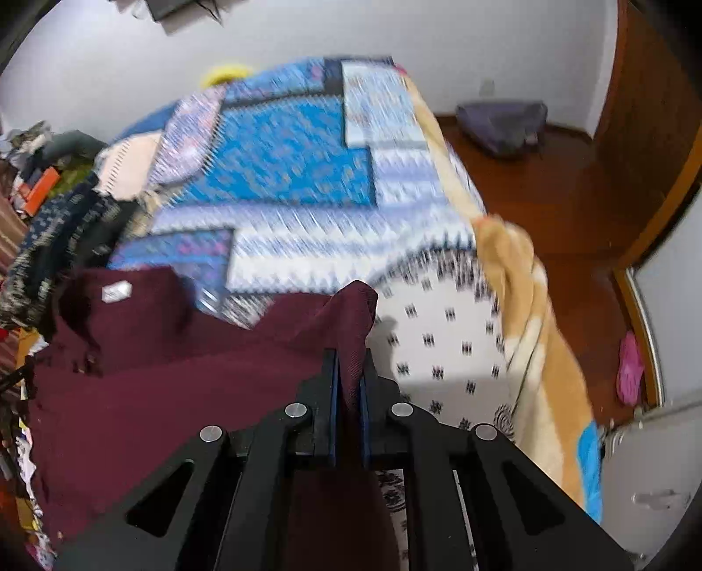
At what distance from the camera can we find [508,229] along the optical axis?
0.662 ft

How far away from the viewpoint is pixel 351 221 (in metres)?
0.27

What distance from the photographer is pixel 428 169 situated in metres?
0.31

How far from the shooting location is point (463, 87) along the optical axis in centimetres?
96.6

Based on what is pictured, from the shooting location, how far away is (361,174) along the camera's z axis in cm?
31.2

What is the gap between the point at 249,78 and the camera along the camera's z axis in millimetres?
397

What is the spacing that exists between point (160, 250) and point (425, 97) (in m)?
1.37

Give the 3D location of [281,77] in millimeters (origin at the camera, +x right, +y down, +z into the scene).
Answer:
(-120, -420, 397)

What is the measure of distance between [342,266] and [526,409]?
0.598 feet

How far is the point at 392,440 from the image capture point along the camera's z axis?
0.07 metres

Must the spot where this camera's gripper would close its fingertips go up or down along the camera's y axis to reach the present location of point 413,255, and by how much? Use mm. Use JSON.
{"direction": "up", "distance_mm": 62}

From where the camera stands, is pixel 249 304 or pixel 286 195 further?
pixel 286 195

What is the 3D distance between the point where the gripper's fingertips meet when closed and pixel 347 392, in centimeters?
3.8

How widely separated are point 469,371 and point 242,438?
11.5 cm

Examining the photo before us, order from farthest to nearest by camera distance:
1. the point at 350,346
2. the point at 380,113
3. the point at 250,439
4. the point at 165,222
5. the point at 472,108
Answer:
the point at 472,108, the point at 380,113, the point at 165,222, the point at 350,346, the point at 250,439

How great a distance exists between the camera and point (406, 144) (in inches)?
13.12

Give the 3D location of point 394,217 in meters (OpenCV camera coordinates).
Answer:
(0.054, -0.076, 0.267)

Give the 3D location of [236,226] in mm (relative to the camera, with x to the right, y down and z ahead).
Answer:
(-108, -66, 255)

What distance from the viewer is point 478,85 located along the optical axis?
3.082ft

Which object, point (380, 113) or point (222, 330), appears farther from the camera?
point (380, 113)

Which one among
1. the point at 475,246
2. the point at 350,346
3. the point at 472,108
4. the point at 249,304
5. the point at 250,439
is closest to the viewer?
the point at 250,439

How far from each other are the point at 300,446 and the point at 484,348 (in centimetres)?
11.8

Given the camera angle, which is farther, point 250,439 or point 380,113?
point 380,113

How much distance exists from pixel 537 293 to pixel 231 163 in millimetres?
417

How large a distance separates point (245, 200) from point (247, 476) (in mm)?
284

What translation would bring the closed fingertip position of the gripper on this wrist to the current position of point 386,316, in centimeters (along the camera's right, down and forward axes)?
(2.5, -2.2, 3.0)

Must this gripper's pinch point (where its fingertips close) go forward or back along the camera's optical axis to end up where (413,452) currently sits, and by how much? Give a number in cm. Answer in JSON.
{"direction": "back", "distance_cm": 7.3}
